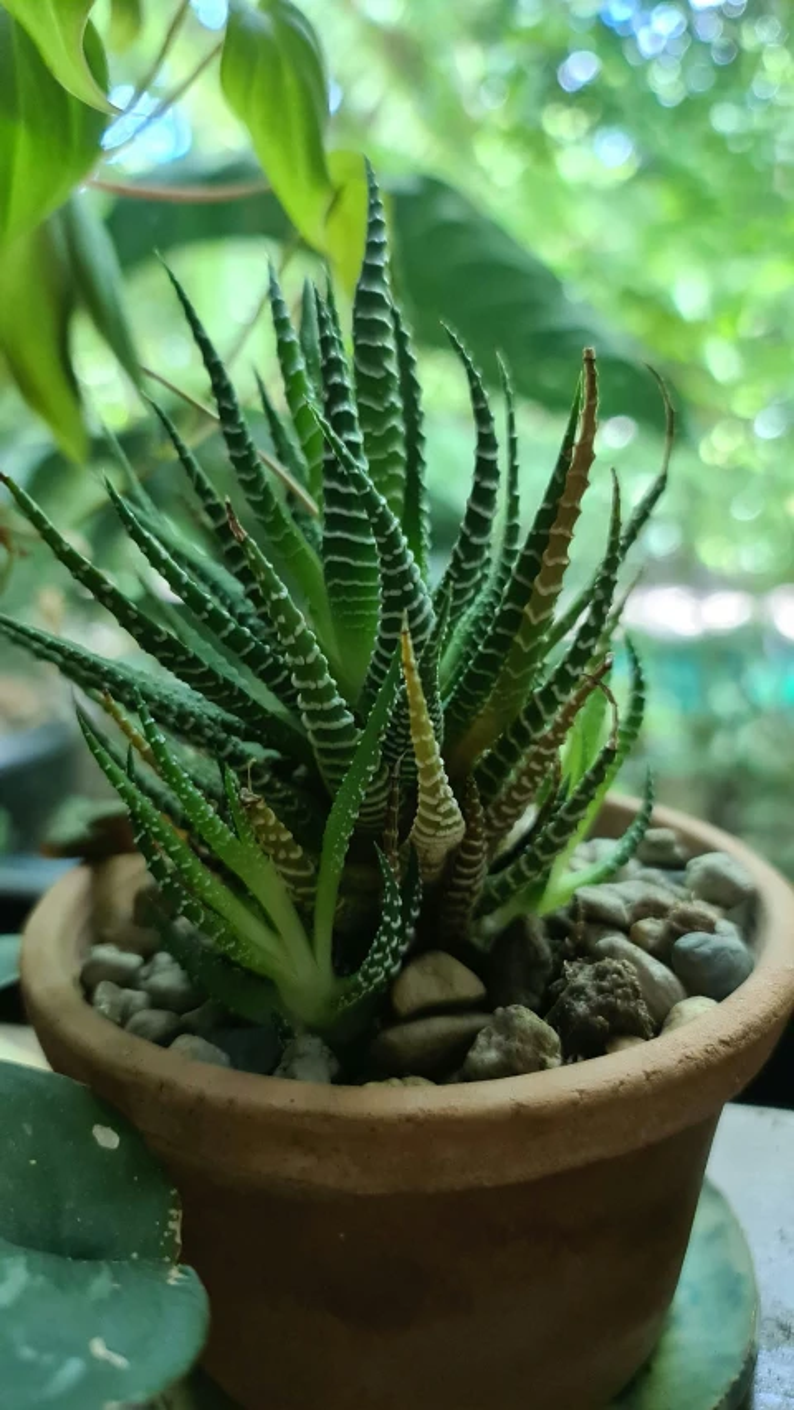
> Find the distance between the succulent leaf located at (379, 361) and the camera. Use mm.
237 millimetres.
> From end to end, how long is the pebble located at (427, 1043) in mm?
18 millimetres.
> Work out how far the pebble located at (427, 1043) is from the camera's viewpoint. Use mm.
230 millimetres.
